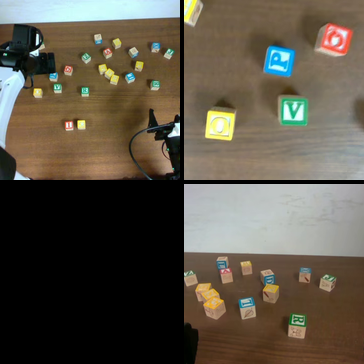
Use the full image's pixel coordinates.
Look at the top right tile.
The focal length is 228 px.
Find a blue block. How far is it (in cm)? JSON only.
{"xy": [278, 61], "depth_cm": 26.0}
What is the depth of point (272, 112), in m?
0.288
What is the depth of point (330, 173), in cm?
28.4
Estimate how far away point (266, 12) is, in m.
0.297
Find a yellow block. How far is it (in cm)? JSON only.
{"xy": [220, 124], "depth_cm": 25.7}
